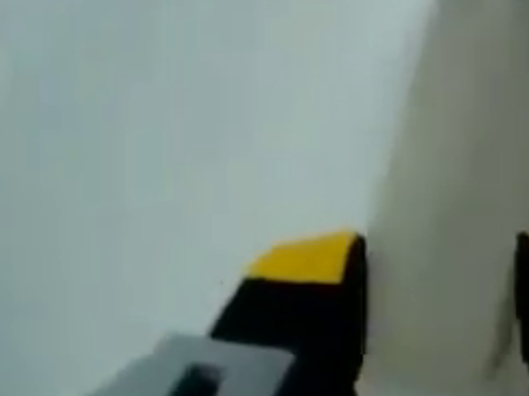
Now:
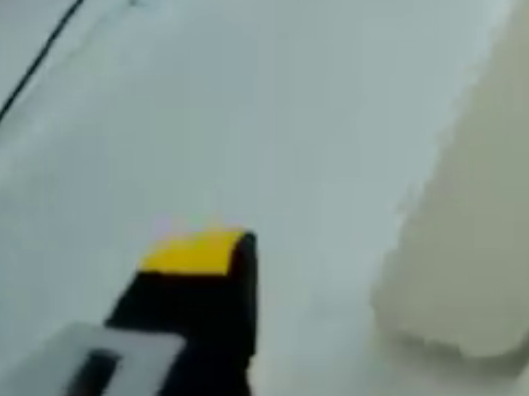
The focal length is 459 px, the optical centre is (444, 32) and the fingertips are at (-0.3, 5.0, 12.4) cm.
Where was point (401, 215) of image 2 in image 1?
[363, 219]
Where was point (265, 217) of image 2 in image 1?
[220, 220]
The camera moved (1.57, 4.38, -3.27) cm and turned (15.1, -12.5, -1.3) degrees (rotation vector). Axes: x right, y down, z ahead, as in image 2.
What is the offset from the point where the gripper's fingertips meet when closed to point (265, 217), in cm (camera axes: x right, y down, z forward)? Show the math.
Match in image 1: (220, 220)
Lens distortion: too large to triangulate
Depth by eye ≈ 18.8 cm
Right of the camera ≈ -8.3 cm
Down from the camera ≈ 8.5 cm
From the fingertips = (right, down, depth) - fingertips = (-8.3, 8.5, 18.8) - (-0.3, 5.0, 12.4) = (-8.0, 3.5, 6.4) cm
Between the fingers? no
